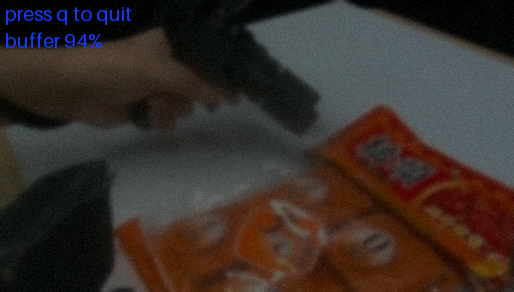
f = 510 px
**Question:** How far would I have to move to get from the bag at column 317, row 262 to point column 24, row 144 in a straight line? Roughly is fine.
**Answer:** 31 centimetres

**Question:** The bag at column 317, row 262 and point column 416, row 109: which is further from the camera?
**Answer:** point column 416, row 109

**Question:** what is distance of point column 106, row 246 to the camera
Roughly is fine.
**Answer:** 9 centimetres

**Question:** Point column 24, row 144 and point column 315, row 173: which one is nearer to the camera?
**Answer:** point column 315, row 173

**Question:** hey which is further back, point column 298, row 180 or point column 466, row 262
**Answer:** point column 298, row 180

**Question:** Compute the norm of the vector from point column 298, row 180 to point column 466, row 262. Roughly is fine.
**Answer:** 13 centimetres

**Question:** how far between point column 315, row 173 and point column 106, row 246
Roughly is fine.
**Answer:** 31 centimetres

